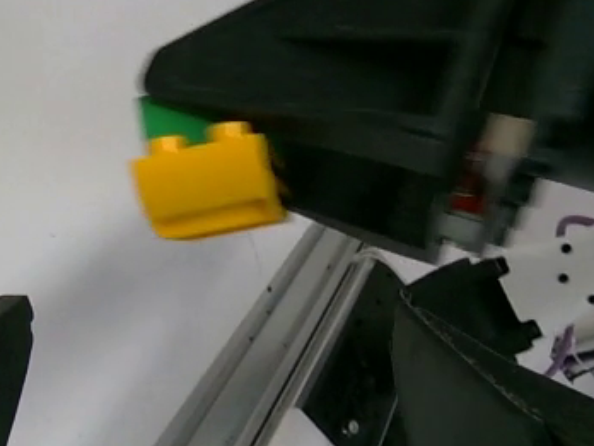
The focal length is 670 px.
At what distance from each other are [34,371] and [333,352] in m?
0.245

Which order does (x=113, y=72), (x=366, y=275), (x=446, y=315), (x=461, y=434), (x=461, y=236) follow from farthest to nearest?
(x=366, y=275), (x=113, y=72), (x=446, y=315), (x=461, y=236), (x=461, y=434)

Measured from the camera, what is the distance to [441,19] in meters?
0.157

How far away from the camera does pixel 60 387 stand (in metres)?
0.372

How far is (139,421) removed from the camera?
39.8 centimetres

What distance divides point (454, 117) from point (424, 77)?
0.055 feet

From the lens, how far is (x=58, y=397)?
36.9 centimetres

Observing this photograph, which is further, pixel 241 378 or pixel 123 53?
pixel 123 53

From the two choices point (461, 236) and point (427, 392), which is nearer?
point (427, 392)

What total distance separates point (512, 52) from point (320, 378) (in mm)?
391

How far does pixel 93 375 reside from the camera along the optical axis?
1.281ft

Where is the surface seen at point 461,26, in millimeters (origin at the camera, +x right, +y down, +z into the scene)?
(36, -43, 152)

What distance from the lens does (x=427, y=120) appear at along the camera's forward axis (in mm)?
142

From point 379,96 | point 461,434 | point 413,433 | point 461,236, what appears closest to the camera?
point 461,434

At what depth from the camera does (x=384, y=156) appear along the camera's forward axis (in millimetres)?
151

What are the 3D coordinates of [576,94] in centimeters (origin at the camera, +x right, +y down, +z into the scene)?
(5.8, -2.6, 14.6)

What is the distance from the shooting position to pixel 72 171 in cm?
44.7

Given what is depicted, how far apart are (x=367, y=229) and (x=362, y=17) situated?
0.225 ft

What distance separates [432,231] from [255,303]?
0.333 m

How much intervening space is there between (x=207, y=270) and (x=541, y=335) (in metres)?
0.235

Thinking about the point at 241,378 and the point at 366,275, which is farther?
the point at 366,275

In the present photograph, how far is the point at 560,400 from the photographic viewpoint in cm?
9.3

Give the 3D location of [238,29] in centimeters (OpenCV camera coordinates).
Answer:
(-1.5, -4.7, 16.5)
